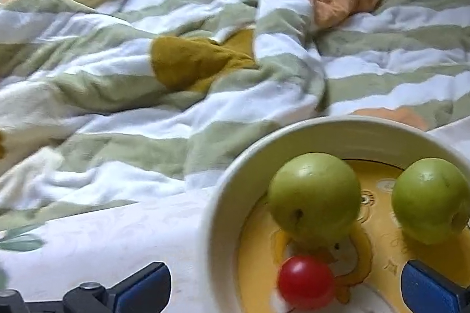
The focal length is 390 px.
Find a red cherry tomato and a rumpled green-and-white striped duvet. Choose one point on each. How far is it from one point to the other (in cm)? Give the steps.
Red cherry tomato: at (305, 282), depth ≈ 20.0 cm
Rumpled green-and-white striped duvet: at (129, 38), depth ≈ 57.7 cm
Gap in the image plane ≈ 39.1 cm
Depth gap = 57.7 - 20.0 = 37.7 cm
Distance = √(gap in the image plane² + depth gap²) = √(39.1² + 37.7²) = 54.3 cm
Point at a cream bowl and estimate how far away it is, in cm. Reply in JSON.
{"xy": [233, 173], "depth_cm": 23.1}
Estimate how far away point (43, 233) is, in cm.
24.3
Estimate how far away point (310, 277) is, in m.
0.201
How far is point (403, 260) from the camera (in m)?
0.235
